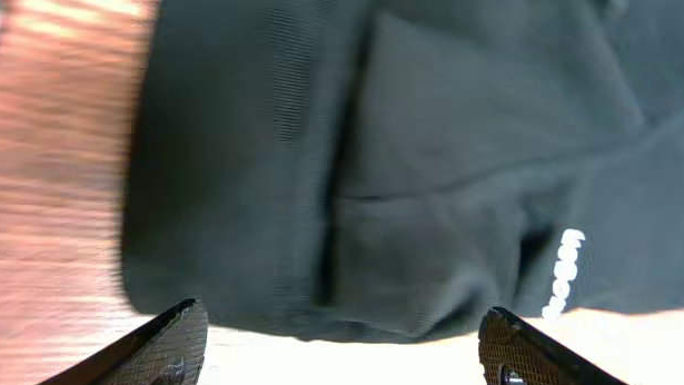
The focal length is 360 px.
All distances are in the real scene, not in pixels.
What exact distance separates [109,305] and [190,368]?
2.61 inches

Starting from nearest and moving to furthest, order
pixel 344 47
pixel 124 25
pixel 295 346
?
pixel 124 25 → pixel 344 47 → pixel 295 346

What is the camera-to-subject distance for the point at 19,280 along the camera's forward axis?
0.123 meters

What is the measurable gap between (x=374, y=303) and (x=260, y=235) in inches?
2.30

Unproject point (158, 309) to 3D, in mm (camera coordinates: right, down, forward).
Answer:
(-70, 45, 138)

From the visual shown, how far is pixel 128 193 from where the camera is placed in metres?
0.126

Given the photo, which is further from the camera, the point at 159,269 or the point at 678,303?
the point at 678,303

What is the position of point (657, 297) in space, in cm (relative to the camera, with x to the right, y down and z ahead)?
(19.5, 6.5, 21.8)

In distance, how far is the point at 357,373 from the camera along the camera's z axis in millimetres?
170

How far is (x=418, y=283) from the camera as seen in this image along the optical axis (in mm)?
161

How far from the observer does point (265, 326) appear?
0.151 metres

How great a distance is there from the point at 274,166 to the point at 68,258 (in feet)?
0.255

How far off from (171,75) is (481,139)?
0.411ft

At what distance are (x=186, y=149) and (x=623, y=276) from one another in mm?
239

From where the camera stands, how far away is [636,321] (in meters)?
0.220

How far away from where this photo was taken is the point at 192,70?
12.3 cm

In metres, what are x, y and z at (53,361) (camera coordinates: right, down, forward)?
(-0.105, 0.061, 0.131)

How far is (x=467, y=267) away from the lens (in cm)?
16.7

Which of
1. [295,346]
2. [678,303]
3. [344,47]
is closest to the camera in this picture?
[344,47]

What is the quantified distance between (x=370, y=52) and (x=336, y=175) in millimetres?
49

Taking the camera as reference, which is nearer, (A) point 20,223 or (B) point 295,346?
(A) point 20,223

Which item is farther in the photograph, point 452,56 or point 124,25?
point 452,56

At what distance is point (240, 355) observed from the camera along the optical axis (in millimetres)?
152
